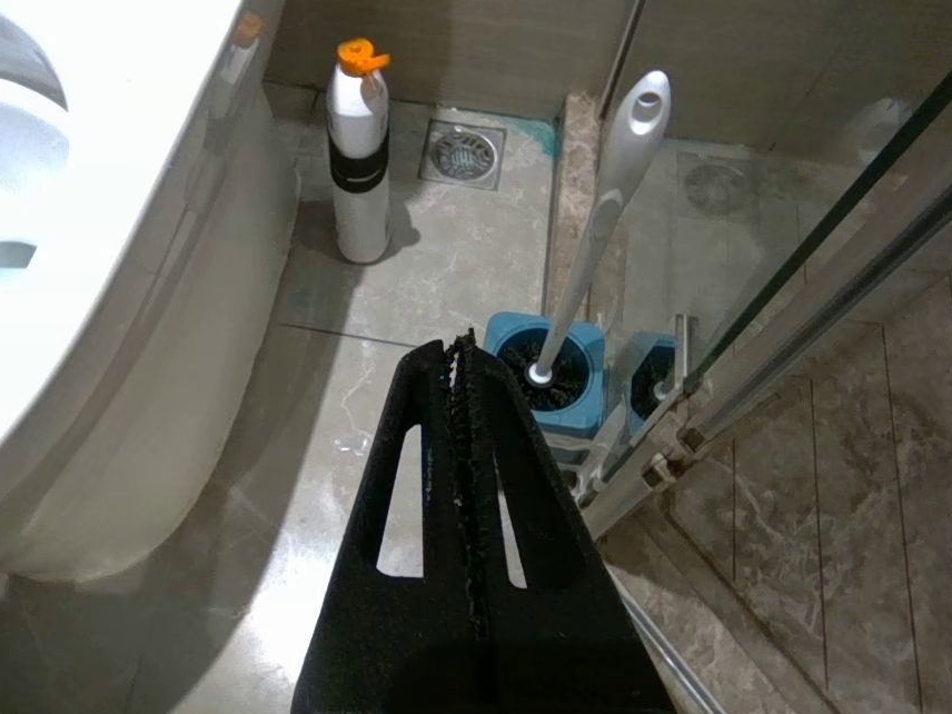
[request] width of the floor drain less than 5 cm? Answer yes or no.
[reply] No
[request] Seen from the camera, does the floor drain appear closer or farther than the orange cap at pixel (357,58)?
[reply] Farther
